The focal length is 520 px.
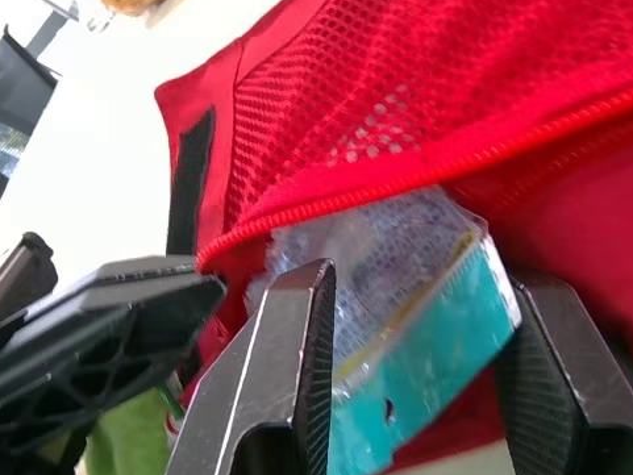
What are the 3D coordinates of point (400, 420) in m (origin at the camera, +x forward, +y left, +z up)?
(0.094, -0.016, -0.034)

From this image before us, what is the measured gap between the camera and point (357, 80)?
117 mm

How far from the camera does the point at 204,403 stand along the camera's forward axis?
6.2 cm

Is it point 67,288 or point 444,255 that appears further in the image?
point 67,288

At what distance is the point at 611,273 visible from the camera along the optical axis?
2.88 inches

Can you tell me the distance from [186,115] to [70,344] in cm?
10.1

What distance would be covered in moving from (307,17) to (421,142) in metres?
0.07

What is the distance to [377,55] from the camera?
113mm

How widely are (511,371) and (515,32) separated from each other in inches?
2.25

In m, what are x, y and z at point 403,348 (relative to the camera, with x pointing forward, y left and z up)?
(0.089, -0.015, -0.019)

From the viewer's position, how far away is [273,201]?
106mm

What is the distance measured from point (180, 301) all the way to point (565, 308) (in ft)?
0.28

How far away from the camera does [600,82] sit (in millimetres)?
69

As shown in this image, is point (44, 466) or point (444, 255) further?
point (44, 466)

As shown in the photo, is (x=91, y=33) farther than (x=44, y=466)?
Yes

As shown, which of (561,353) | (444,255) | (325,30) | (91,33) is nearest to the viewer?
(561,353)

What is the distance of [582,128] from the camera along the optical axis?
0.224 ft

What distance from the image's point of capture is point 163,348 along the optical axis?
0.410 ft

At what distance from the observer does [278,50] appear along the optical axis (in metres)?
0.16

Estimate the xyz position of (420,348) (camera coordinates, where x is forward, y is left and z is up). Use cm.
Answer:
(8.5, -1.7, -1.8)

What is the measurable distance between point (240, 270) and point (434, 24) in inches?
2.76

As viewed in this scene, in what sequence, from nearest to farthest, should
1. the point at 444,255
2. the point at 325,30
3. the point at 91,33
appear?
the point at 444,255
the point at 325,30
the point at 91,33

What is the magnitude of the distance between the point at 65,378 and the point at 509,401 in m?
0.10
